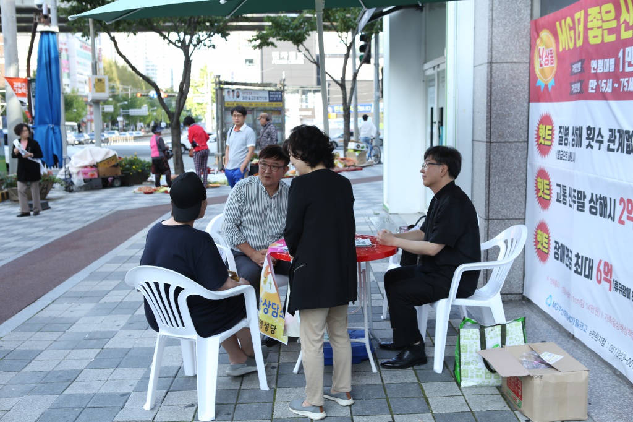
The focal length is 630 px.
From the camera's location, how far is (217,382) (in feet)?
12.7

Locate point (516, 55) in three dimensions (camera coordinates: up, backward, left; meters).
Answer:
(1.23, -4.97, -1.59)

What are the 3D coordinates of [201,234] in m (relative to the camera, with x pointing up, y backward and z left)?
(-0.13, -3.39, 0.62)

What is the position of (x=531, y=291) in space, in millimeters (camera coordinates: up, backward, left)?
(-645, -5012, -1717)

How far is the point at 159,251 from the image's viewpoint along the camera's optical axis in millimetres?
3367

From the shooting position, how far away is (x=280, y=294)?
18.2ft

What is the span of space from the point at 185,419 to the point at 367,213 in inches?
278

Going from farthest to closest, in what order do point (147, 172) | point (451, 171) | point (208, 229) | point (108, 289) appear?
point (147, 172) > point (108, 289) > point (208, 229) > point (451, 171)

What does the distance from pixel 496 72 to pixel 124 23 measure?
45.9ft

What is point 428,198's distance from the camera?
30.3ft

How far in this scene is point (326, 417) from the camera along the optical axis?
3.38m

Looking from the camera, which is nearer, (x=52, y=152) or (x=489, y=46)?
(x=489, y=46)

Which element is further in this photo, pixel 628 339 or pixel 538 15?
pixel 538 15

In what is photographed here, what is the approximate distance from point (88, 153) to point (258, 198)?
11.9 metres

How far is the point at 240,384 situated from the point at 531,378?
1.70 metres

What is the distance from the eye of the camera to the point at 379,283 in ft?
20.0

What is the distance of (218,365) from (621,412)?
7.91 ft

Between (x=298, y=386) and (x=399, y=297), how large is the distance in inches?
32.4

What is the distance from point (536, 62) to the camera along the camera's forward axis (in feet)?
15.9

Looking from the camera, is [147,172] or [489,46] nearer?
[489,46]

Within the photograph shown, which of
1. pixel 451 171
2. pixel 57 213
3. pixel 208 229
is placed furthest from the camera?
pixel 57 213

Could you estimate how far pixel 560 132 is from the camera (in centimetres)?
439

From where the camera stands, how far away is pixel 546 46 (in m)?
4.64
